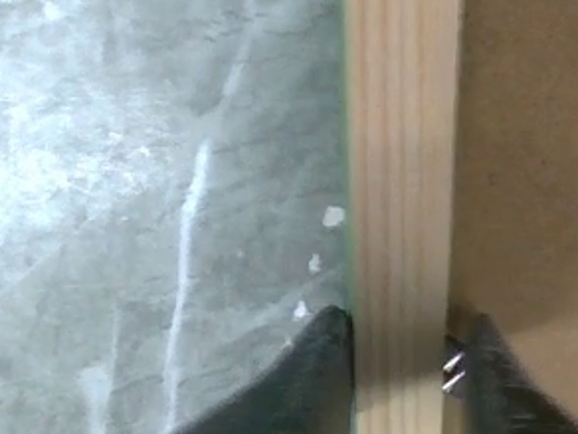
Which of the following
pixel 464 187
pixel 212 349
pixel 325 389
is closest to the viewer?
pixel 325 389

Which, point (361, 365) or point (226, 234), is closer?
point (361, 365)

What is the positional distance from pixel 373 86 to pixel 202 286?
0.05 meters

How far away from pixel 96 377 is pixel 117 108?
5.4cm

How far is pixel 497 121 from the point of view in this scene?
0.13 m

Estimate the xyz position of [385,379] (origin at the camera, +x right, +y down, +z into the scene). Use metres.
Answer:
(0.017, 0.028, 0.145)

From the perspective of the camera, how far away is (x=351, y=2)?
118mm

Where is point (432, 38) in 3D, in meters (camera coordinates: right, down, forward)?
(0.020, -0.025, 0.118)

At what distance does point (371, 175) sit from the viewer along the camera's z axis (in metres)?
0.13

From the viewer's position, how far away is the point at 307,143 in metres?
0.14

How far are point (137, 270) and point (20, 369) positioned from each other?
0.101 ft

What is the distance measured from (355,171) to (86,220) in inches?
1.93

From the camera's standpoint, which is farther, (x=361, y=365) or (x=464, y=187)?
(x=464, y=187)

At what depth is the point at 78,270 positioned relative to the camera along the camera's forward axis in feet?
0.51

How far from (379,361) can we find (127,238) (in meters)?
0.05

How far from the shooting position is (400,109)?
0.12m

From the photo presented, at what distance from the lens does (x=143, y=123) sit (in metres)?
0.14

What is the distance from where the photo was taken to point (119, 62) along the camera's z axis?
0.14 metres

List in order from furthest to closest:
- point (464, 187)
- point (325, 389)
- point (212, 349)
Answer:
point (212, 349) → point (464, 187) → point (325, 389)

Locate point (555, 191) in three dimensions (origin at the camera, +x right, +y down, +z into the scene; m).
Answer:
(0.044, -0.004, 0.135)

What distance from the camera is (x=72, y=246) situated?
15.2 centimetres

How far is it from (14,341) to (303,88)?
0.230ft
